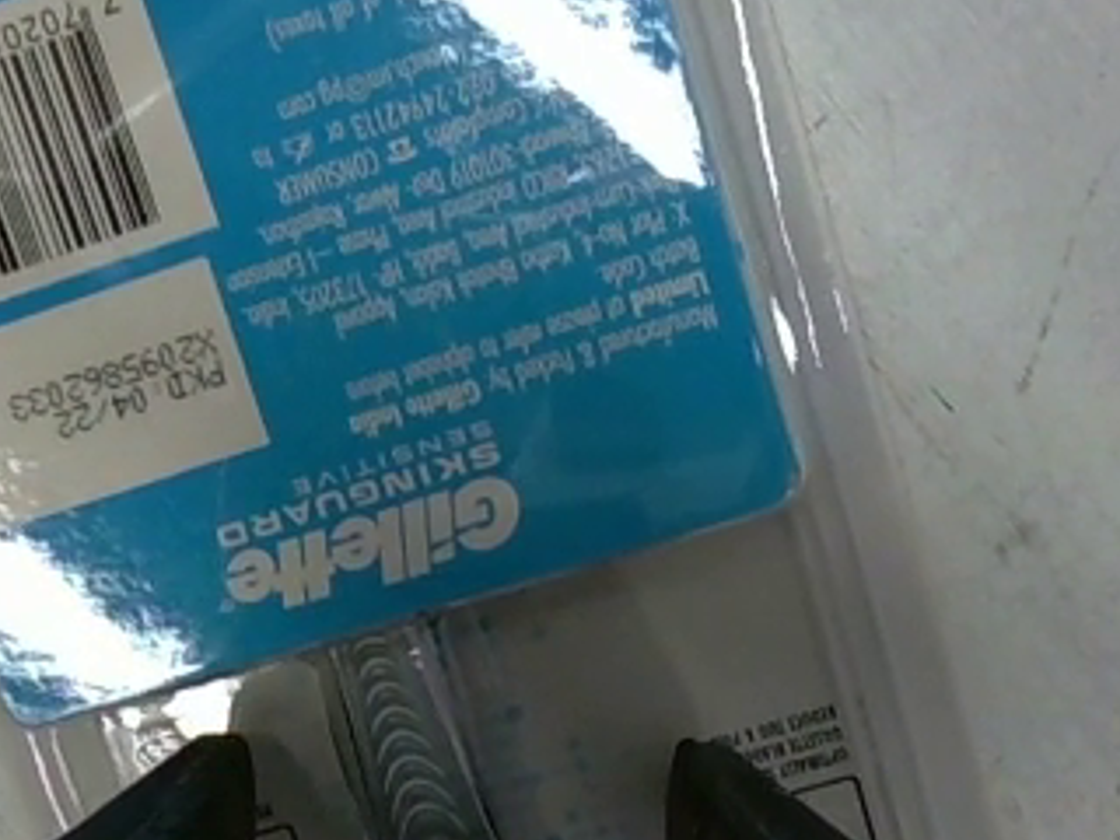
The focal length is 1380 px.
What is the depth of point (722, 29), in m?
0.139
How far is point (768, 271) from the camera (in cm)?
14.3
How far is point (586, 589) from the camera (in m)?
0.151
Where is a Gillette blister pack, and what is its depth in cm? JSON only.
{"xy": [316, 201], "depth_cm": 12.4}
